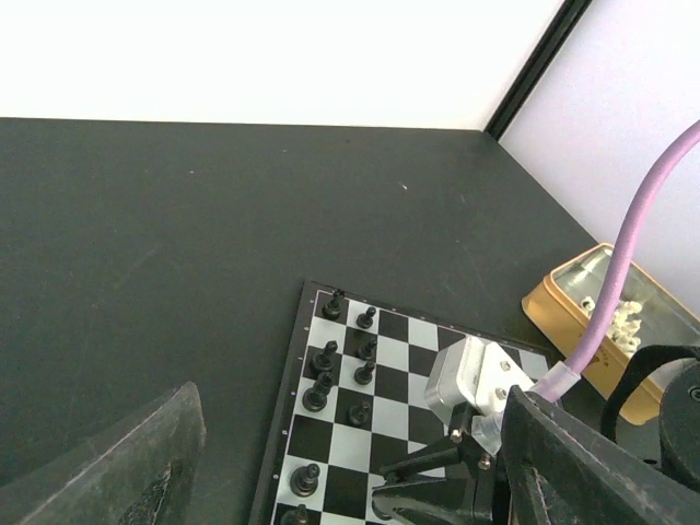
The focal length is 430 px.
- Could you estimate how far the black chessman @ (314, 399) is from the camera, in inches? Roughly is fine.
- 13 in
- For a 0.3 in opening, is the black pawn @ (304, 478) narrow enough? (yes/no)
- no
